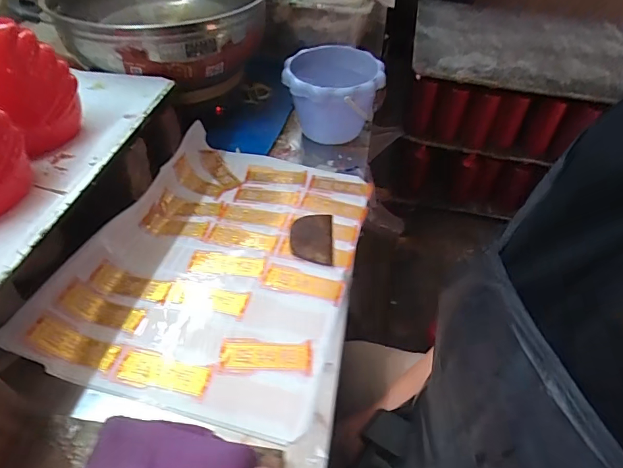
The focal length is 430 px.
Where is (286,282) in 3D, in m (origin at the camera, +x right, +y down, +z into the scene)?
(-0.030, 0.057, 0.507)

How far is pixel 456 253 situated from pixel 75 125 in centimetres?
114.5

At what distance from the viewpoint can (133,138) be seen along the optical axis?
1.660 ft

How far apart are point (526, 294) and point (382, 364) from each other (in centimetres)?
38.2

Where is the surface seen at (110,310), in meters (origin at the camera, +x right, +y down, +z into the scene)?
(-0.223, 0.085, 0.474)

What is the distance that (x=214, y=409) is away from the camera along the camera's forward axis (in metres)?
0.403

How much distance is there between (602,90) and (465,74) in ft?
1.211

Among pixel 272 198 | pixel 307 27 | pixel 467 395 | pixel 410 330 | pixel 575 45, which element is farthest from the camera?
pixel 575 45

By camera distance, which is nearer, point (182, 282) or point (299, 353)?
point (299, 353)

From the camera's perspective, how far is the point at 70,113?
0.474 m

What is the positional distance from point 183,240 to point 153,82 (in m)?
0.219

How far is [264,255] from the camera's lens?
53.6cm

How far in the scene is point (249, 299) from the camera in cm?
48.9

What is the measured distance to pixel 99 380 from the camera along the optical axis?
0.420 metres

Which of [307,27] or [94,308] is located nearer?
[94,308]

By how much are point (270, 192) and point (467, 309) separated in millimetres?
385

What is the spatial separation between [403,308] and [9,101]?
94.6cm

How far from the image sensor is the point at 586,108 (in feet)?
3.939

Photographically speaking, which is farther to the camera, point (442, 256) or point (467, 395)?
point (442, 256)

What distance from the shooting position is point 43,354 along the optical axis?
0.425m

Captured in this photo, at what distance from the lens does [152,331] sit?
46.0 centimetres

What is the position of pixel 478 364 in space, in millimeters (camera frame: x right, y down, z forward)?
(108, 85, 277)

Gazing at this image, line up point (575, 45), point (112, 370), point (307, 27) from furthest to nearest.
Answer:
1. point (575, 45)
2. point (307, 27)
3. point (112, 370)
